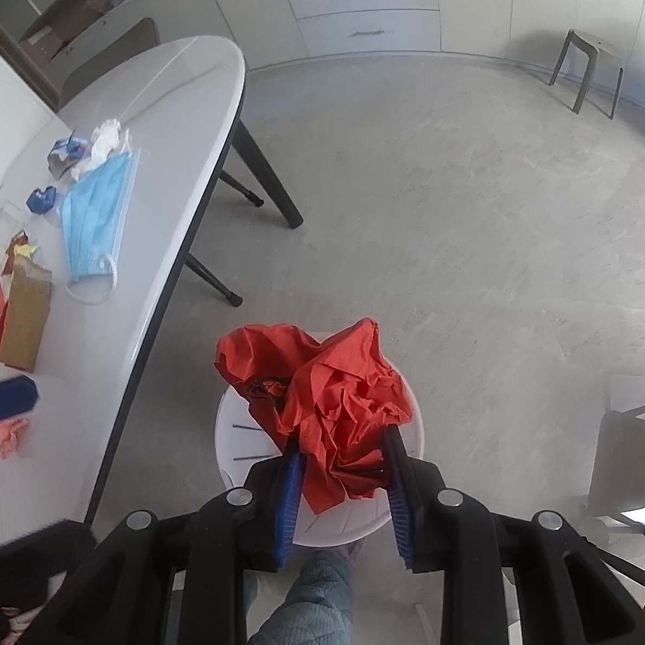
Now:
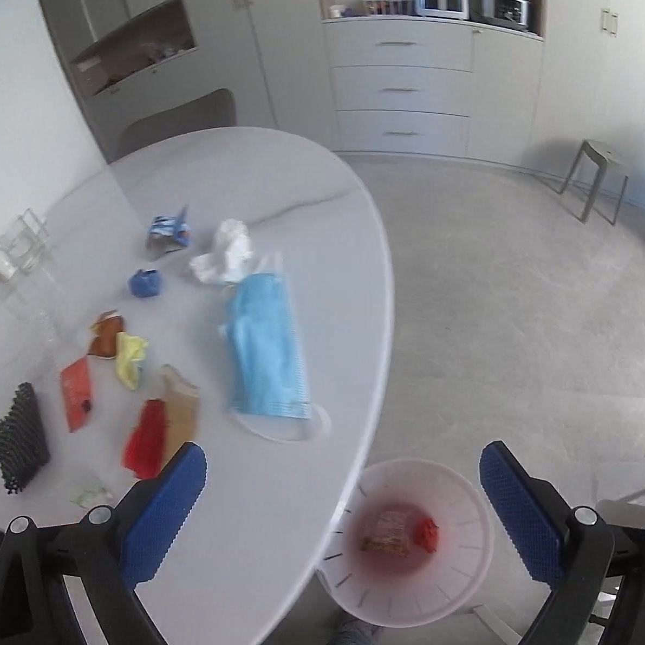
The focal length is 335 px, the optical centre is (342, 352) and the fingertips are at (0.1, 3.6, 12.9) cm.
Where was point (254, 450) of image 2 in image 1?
[81, 316]
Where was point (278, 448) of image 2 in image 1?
[90, 310]
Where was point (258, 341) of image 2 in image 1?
[78, 208]
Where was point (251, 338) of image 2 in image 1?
[73, 208]
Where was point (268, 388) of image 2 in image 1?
[79, 249]
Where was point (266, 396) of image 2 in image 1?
[78, 258]
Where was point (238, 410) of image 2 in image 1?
[69, 281]
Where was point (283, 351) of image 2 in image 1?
[105, 214]
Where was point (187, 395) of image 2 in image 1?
[39, 280]
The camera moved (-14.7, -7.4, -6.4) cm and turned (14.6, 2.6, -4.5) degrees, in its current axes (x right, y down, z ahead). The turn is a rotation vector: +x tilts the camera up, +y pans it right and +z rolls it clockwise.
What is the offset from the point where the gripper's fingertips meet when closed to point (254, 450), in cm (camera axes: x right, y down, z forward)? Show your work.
In image 1: (81, 316)
Lens distortion: too large to triangulate
Depth ≈ 26.0 cm
Right of the camera ≈ -7.2 cm
Down from the camera ≈ 8.1 cm
From the fingertips = (right, down, depth) − fingertips = (-7.2, 8.1, 26.0) − (0.1, 3.6, 12.9) = (-7.3, 4.5, 13.1) cm
Is that point where the fingertips would close? no
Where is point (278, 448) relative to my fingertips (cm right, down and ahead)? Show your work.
In image 1: (90, 310)
Lens distortion: too large to triangulate
Depth ≈ 25.9 cm
Right of the camera ≈ -5.2 cm
Down from the camera ≈ 7.7 cm
From the fingertips = (right, down, depth) − fingertips = (-5.2, 7.7, 25.9) − (0.1, 3.6, 12.9) = (-5.3, 4.1, 13.0) cm
Is that point where the fingertips would close? no
